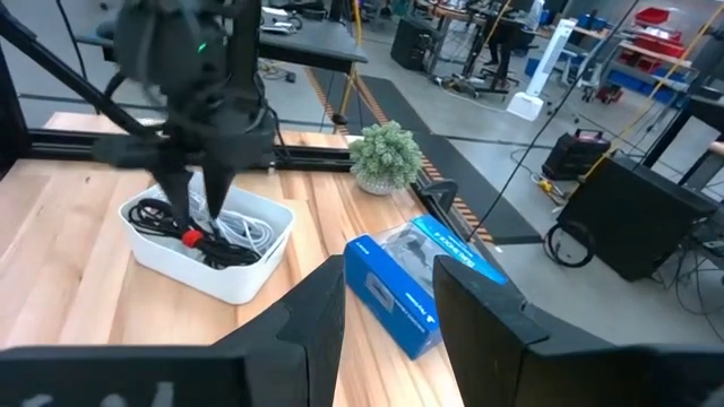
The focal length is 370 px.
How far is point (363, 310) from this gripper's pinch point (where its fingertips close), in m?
0.432

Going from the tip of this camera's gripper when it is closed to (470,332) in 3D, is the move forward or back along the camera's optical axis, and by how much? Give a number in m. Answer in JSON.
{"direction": "back", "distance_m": 0.030}

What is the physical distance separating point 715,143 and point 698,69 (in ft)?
1.640

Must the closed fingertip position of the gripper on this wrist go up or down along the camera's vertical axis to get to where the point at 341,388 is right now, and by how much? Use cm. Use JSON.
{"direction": "down", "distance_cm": 19.4}

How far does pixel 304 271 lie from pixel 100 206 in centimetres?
33.0

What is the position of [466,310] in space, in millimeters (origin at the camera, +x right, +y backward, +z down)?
(23, -81, 23)

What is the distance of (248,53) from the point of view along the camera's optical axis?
0.366 metres

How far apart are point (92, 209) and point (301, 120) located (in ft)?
7.011

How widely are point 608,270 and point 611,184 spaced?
0.495 m

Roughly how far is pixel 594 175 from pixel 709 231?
66.4cm

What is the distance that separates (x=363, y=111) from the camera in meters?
3.073

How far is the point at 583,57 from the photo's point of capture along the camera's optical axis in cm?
394.6

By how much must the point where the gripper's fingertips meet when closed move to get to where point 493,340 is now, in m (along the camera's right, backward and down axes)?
(0.014, 0.041, 0.007)

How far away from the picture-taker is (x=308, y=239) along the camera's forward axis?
0.610 metres

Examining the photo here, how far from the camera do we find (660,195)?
1.864 m

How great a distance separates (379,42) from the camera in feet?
15.981

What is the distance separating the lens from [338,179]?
78.1 centimetres

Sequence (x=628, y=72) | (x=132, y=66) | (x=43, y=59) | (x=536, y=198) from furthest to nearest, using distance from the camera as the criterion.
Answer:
(x=628, y=72), (x=536, y=198), (x=43, y=59), (x=132, y=66)

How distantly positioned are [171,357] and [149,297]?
19.55 inches

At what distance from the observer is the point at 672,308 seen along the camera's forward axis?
195.5 cm

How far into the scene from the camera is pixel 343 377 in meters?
0.436

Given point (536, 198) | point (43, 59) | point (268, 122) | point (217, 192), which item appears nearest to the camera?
point (268, 122)

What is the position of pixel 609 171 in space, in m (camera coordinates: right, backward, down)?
(1.390, -2.037, -0.194)

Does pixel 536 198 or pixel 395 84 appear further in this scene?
pixel 395 84

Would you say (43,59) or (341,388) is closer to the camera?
(341,388)

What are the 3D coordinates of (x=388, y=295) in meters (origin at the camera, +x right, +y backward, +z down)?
(0.036, -0.483, 0.118)

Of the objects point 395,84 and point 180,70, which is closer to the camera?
point 180,70
